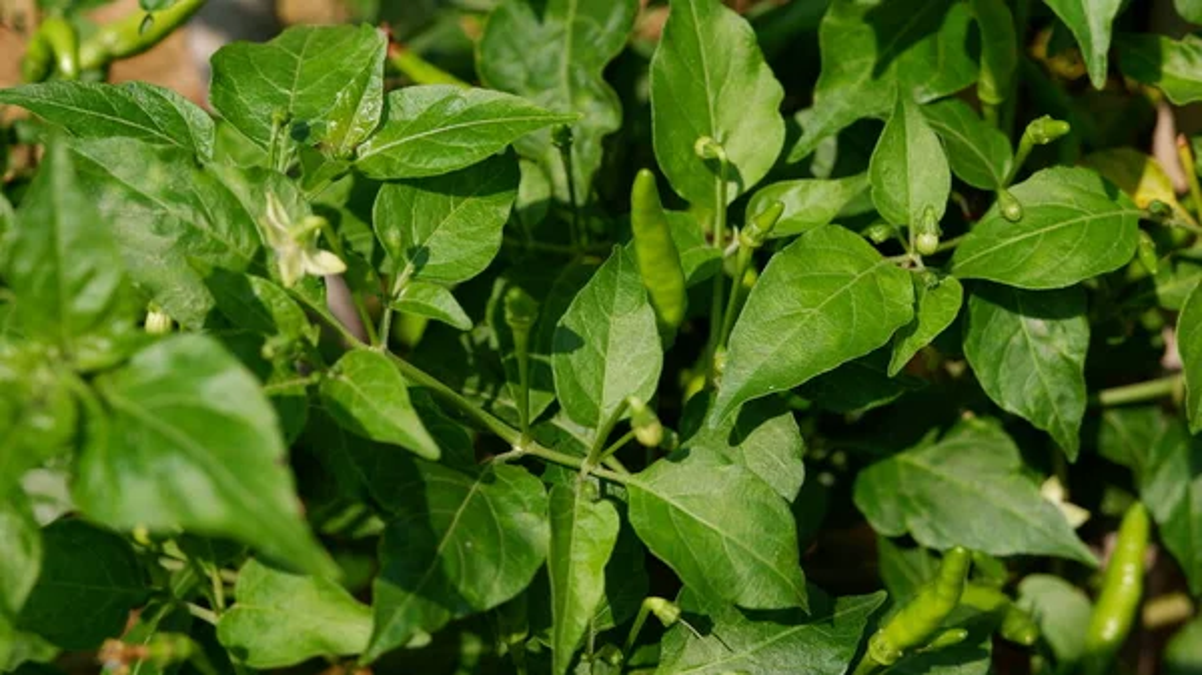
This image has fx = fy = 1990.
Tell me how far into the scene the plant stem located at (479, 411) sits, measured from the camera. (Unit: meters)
0.489 m
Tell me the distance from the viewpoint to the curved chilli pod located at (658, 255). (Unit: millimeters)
509 mm
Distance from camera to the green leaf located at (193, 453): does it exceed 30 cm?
Yep
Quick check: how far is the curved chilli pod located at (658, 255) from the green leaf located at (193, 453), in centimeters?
16.0 cm
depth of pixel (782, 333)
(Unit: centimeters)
49.1 cm
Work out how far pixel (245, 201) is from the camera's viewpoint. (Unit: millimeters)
475 mm
